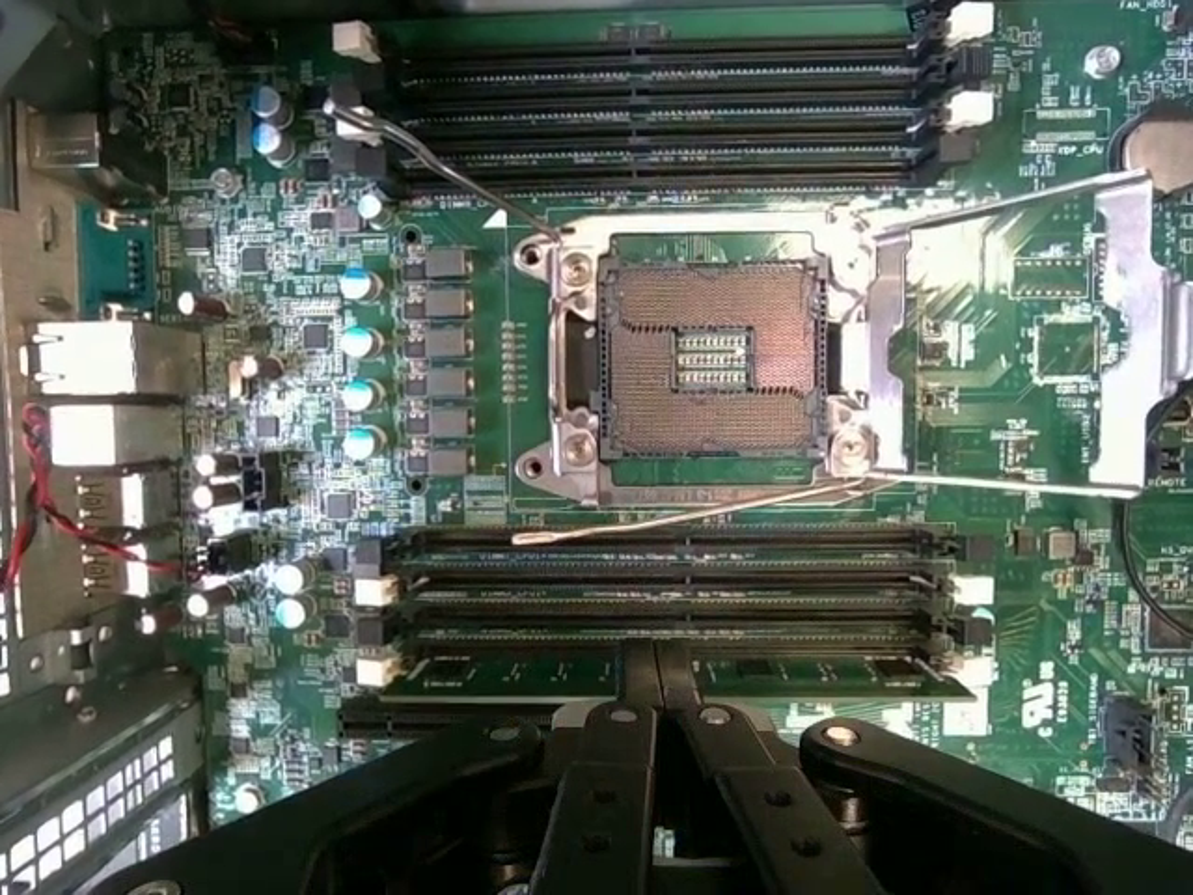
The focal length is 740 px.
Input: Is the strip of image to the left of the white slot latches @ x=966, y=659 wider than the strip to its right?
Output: yes
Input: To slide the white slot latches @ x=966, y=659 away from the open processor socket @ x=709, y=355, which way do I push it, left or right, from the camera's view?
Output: right
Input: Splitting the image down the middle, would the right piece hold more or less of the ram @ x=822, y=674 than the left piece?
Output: more
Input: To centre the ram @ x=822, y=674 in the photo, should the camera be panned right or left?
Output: right
